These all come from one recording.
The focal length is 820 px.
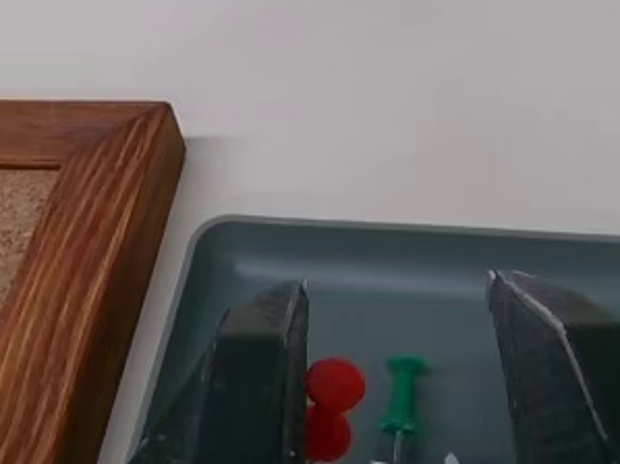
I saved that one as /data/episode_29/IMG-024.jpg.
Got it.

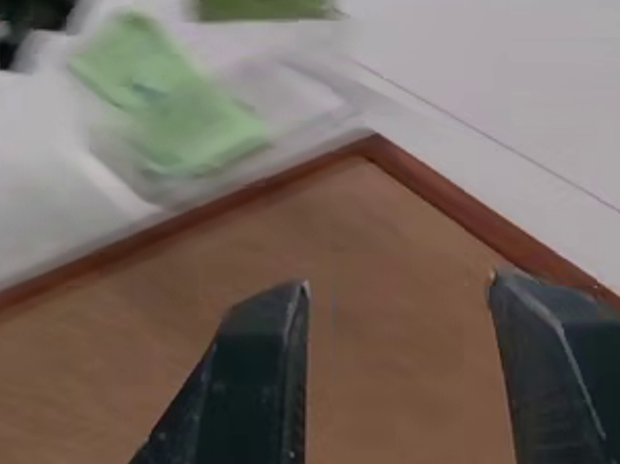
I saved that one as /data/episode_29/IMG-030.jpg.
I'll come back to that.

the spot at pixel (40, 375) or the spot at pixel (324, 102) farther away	the spot at pixel (324, 102)
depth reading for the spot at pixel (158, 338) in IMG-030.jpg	32.5 centimetres
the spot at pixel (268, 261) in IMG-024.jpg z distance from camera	16.0 centimetres
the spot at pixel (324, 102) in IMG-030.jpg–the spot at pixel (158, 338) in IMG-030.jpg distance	19.7 centimetres
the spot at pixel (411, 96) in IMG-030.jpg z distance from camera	47.4 centimetres
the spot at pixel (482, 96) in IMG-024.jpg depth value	19.4 centimetres
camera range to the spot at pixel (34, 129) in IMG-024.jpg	17.8 centimetres
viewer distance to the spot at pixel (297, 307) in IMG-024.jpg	8.7 centimetres
